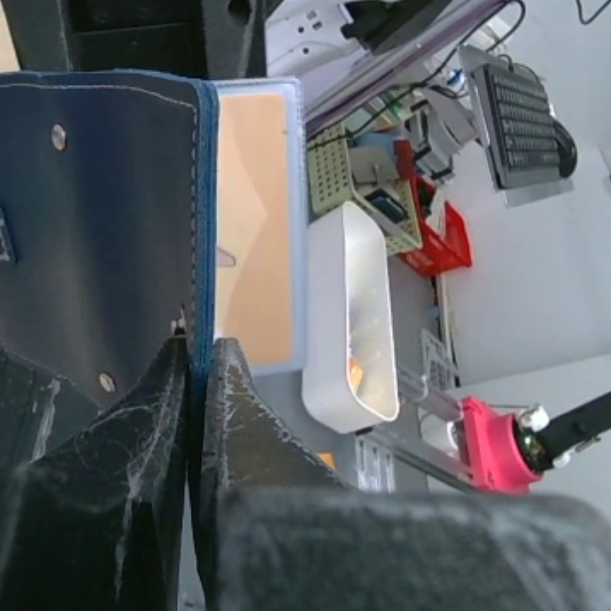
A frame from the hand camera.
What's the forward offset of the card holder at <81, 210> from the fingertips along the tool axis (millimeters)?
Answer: 36 mm.
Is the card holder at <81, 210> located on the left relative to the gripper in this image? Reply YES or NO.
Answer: YES
